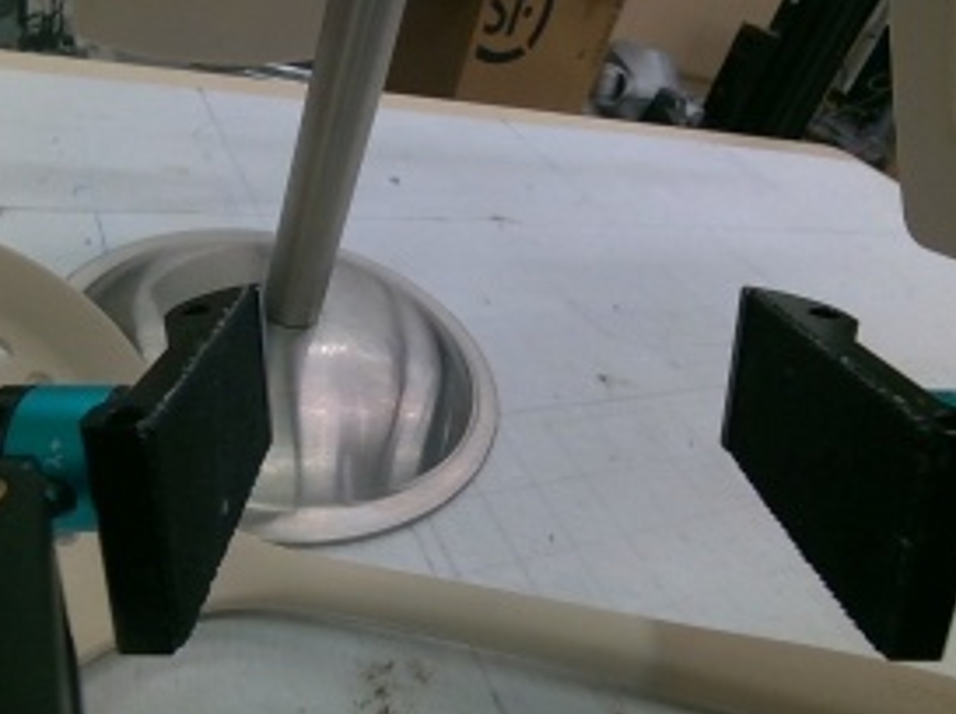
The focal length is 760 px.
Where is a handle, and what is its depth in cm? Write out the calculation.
Location: (754, 680)
Edges: (600, 681), (613, 612)
Size in the image = sqrt((613 - 600)^2 + (681 - 612)^2) = 70 px
Actual size: about 1.6 cm
Distance = focal length * actual size / size in the image = 760 * 1.6 / 70 = 17.4 cm
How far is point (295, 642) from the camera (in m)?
0.173
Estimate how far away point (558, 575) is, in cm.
21.0
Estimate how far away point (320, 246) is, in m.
0.221
